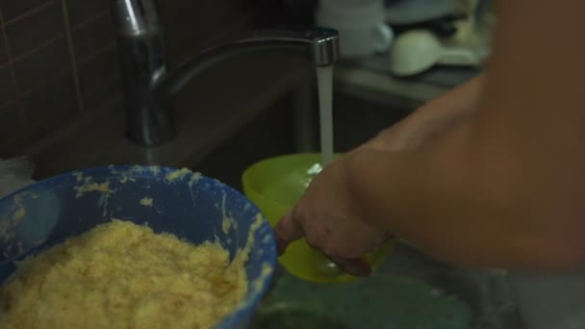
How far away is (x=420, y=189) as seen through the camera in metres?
0.45

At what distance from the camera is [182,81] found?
2.94 ft

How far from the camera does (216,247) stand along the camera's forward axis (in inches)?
24.2

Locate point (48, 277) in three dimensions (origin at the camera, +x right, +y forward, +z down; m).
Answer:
(-0.19, 0.57, 0.09)

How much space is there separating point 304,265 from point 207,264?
150 millimetres

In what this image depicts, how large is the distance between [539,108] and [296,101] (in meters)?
0.76

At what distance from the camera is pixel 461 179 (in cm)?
42

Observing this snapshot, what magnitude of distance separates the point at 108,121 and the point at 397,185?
594mm

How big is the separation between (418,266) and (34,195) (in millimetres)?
564

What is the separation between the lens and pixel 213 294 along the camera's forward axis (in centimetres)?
56

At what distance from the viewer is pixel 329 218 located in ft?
1.96

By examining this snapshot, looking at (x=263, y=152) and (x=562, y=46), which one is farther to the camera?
(x=263, y=152)

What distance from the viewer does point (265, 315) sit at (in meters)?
0.95

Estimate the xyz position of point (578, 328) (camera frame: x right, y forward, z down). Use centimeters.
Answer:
(35, 87, 20)

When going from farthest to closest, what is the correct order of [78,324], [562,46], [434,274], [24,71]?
[434,274]
[24,71]
[78,324]
[562,46]

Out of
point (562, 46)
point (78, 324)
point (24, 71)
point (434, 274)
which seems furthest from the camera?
point (434, 274)

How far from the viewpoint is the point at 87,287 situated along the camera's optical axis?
569 millimetres

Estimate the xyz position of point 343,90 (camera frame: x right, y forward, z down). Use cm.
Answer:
(8, 111, -11)

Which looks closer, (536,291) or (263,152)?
(536,291)

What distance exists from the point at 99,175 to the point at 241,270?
0.15m

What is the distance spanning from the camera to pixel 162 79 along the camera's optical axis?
0.88 m

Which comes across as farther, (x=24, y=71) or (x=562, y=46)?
(x=24, y=71)

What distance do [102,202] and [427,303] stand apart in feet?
1.61
